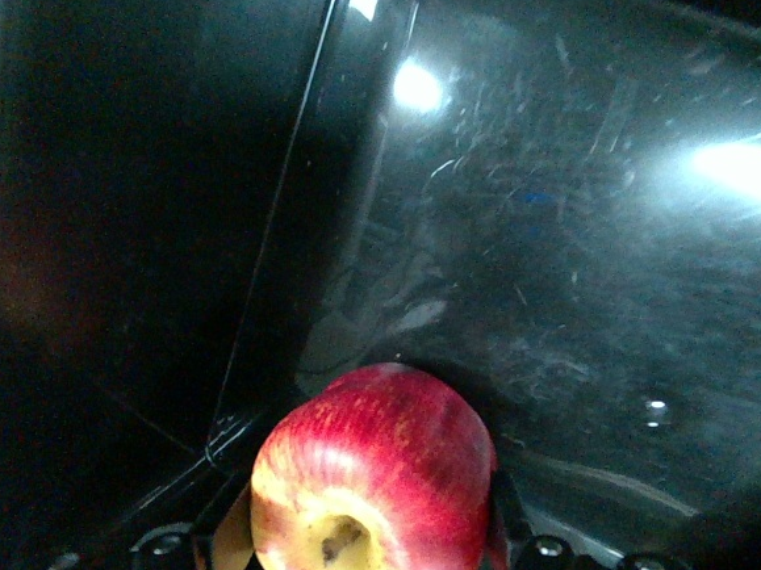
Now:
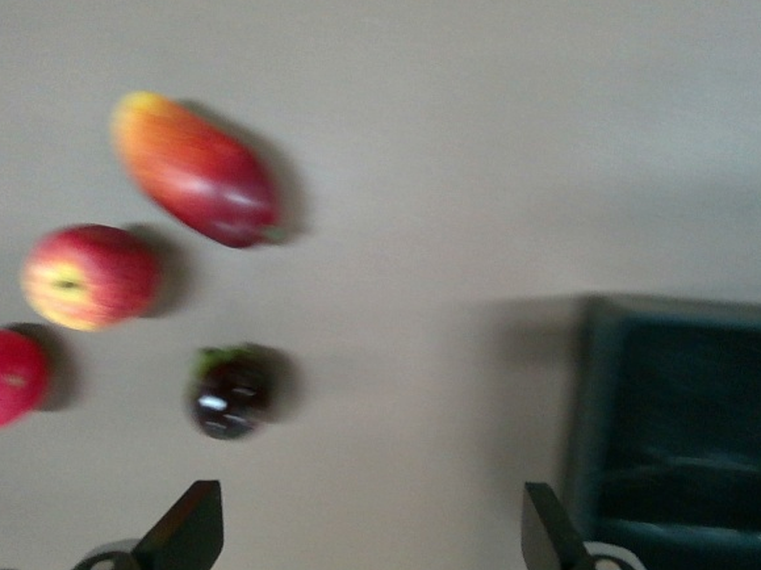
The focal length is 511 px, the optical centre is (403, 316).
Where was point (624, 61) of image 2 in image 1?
out of view
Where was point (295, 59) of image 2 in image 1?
out of view
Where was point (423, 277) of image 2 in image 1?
out of view
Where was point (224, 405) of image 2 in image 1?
out of view
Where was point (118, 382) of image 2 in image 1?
out of view
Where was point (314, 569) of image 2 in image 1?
out of view
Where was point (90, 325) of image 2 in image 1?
out of view
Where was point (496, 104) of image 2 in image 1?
out of view
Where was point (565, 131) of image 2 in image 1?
out of view
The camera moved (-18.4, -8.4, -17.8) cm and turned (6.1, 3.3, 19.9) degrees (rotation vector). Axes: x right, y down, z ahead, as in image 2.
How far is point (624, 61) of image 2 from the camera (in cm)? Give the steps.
In image 1: out of view, so can't triangulate
Depth by eye ≈ 30.4 cm
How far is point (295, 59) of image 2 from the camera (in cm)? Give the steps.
In image 1: out of view, so can't triangulate
Depth by eye ≈ 32.9 cm
